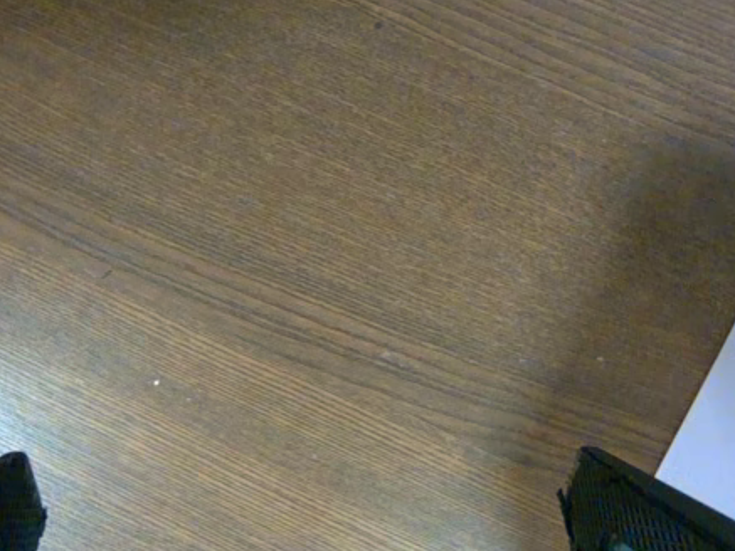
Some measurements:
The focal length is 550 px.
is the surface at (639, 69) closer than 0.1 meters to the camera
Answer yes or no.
no

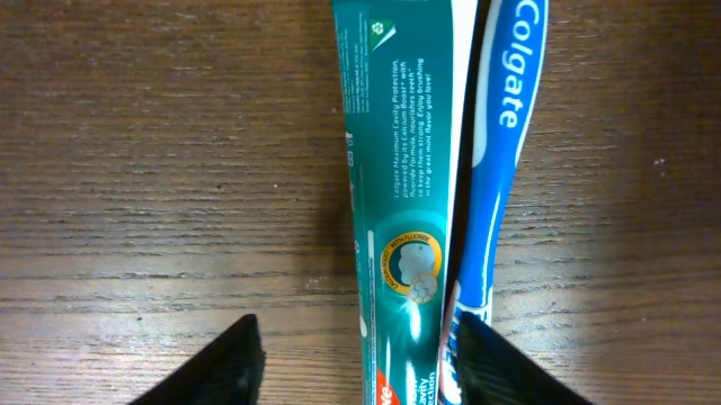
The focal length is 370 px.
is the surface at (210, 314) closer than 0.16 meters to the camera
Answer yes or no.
yes

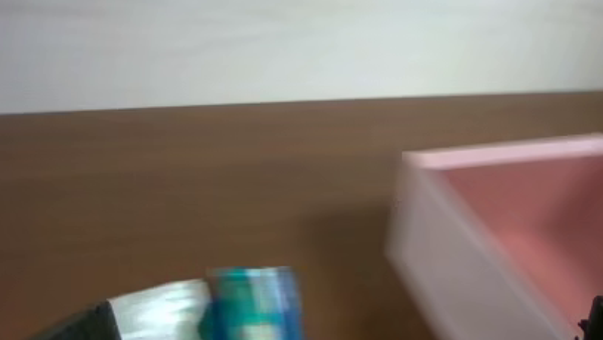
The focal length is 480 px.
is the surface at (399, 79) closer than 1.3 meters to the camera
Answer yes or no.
yes

